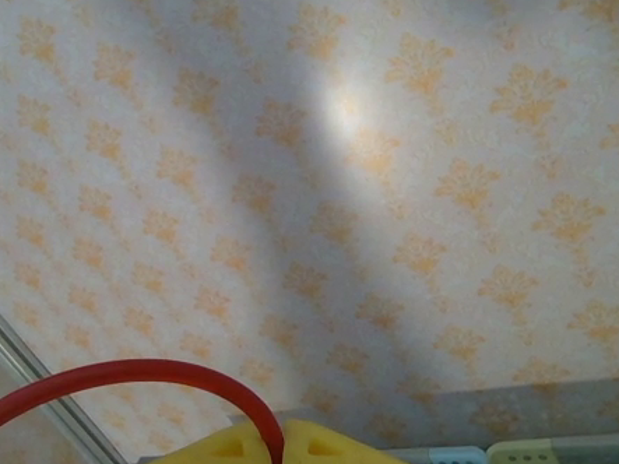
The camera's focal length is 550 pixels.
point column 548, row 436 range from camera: 65.0 cm
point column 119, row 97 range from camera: 58.1 cm
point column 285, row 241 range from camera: 61.7 cm
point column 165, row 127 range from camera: 58.4 cm
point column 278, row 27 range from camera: 49.0 cm
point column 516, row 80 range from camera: 45.5 cm
